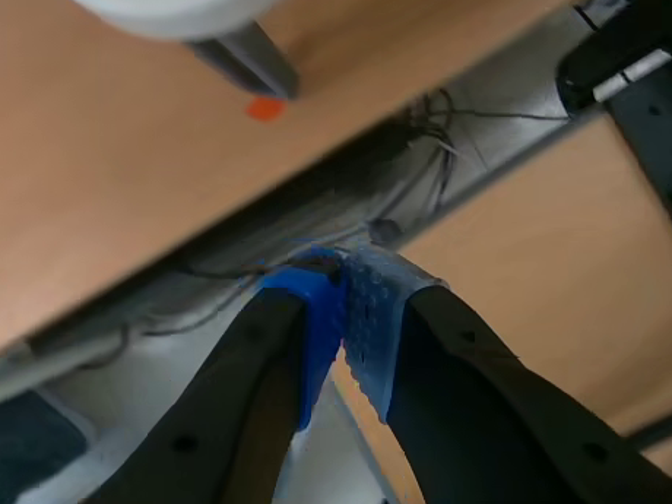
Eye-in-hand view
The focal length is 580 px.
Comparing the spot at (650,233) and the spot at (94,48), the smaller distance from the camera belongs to the spot at (650,233).
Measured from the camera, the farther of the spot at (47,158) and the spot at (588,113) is the spot at (47,158).
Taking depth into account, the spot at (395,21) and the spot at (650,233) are 215 mm apart.
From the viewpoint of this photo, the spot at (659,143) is 362 mm away.
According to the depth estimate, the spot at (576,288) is 379 mm from the camera.
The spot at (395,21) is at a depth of 396 mm.
